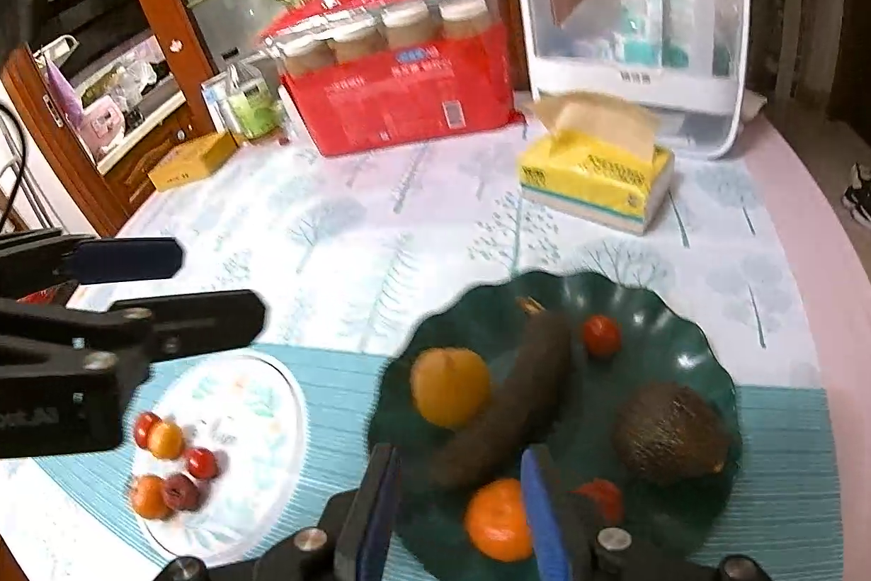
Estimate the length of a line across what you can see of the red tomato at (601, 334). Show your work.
Real span: about 3.0 cm
Opposite edges: (601, 314), (601, 358)
Apparent span = 358 - 314 = 44 px
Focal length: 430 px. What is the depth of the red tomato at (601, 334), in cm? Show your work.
Depth = focal length * real span / apparent span = 430 * 3.0 / 44 = 29.3 cm
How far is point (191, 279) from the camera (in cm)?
46.6
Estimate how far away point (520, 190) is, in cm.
43.6
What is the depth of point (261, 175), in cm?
59.1
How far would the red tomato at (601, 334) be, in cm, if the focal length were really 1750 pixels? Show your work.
Depth = focal length * real span / apparent span = 1750 * 3.0 / 44 = 119.3 cm
